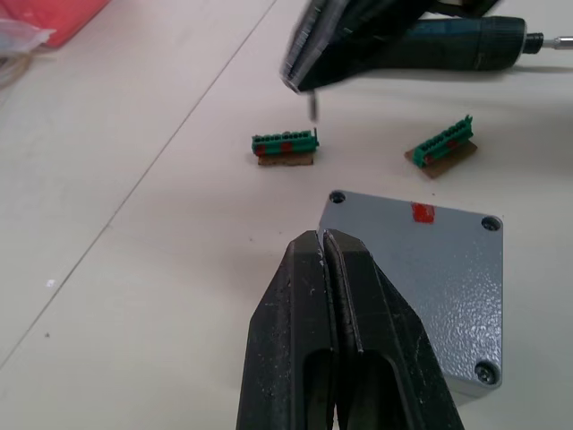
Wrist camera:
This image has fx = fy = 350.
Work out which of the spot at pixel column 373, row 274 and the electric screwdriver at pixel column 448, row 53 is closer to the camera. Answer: The spot at pixel column 373, row 274.
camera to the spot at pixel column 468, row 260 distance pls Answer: 143 mm.
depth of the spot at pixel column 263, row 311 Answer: 67 mm.
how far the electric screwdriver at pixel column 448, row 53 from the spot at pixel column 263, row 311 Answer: 298 mm.
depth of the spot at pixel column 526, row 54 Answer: 306 mm.
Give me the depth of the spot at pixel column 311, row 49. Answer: 118 mm.
